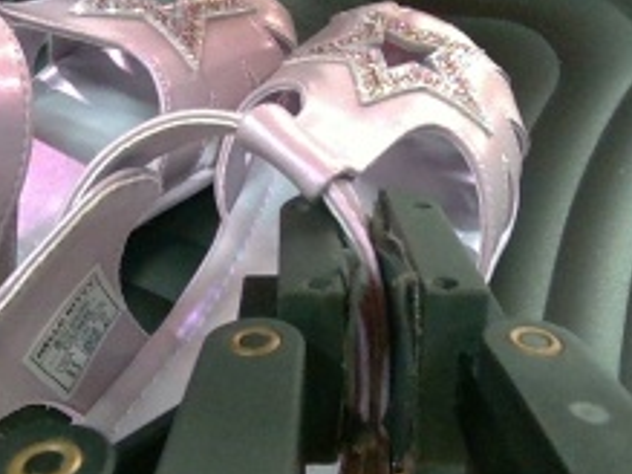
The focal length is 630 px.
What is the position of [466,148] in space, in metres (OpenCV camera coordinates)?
(0.032, -0.019, 0.136)

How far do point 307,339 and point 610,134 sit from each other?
14.1 centimetres

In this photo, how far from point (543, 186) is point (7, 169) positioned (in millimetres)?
135

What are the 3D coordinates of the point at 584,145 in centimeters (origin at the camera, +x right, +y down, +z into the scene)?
(7.7, -2.6, 18.1)

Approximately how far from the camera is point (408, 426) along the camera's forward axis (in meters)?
0.081

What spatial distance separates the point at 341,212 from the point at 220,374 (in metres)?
0.039

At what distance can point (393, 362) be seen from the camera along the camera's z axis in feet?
0.282

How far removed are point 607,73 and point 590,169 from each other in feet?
0.124

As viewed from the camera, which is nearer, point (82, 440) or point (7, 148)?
point (82, 440)

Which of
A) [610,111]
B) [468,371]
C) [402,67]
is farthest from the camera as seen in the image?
[610,111]

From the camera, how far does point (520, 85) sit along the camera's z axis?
0.636 ft

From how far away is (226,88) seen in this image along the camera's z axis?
0.553 ft

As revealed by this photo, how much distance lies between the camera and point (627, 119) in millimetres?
184

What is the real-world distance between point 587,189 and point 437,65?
0.060m

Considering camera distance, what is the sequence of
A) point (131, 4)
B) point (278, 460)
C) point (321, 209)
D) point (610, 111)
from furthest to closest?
point (610, 111) > point (131, 4) > point (321, 209) > point (278, 460)

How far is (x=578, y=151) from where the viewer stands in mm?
180

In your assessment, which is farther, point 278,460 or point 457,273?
point 457,273

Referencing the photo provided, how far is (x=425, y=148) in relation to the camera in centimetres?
14.7

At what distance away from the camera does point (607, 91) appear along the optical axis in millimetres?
190

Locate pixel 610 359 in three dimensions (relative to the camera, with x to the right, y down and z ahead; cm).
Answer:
(6.9, 2.9, 15.0)

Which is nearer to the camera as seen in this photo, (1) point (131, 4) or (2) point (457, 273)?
(2) point (457, 273)

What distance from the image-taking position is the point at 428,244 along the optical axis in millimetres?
89
